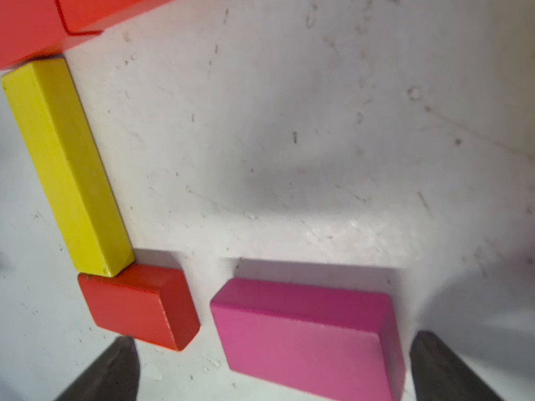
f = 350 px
Operator: Along whichever side is longest, how long is the magenta block at x=307, y=341, in m? Use a full sentence.
Robot: From one end to the other, the magenta block at x=307, y=341 is roughly 0.062 m.
Operator: For this image, determine the depth of the magenta block at x=307, y=341. In m, please. Use a full sentence.
Robot: The camera sees the magenta block at x=307, y=341 at a depth of 0.106 m.
